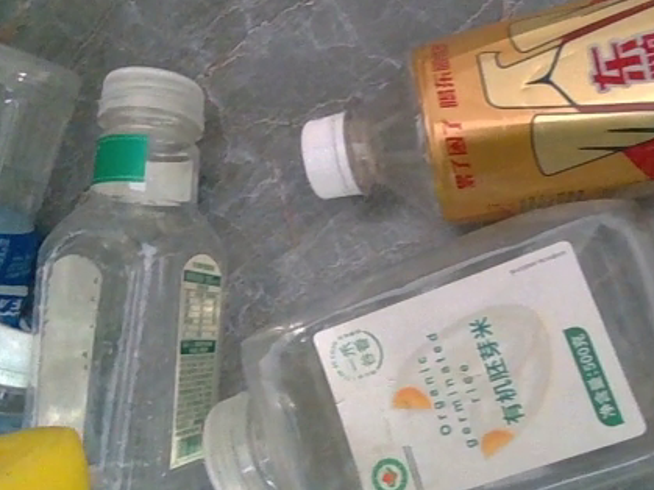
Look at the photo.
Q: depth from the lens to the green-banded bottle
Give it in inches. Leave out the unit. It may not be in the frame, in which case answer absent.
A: 8.6
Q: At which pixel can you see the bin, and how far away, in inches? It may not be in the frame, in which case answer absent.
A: absent
